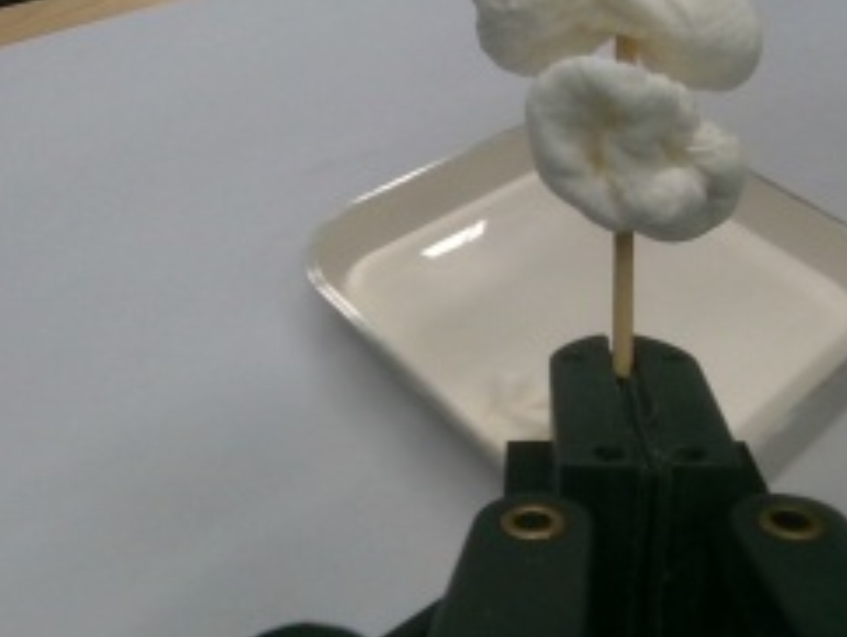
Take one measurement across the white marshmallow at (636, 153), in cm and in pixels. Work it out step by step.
Physical size ≈ 3.0 cm
Opposite edges: (530, 100), (733, 202)
Apparent size = sqrt((733 - 530)^2 + (202 - 100)^2) = 227 px
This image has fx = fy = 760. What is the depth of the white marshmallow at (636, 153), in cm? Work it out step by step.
Depth = focal length * physical size / apparent size = 760 * 3.0 / 227 = 10.0 cm
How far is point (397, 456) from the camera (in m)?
0.21
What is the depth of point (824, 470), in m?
0.21
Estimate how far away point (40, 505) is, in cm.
19.3
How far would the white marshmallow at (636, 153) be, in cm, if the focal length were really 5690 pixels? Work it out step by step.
Depth = focal length * physical size / apparent size = 5690 * 3.0 / 227 = 75.2 cm
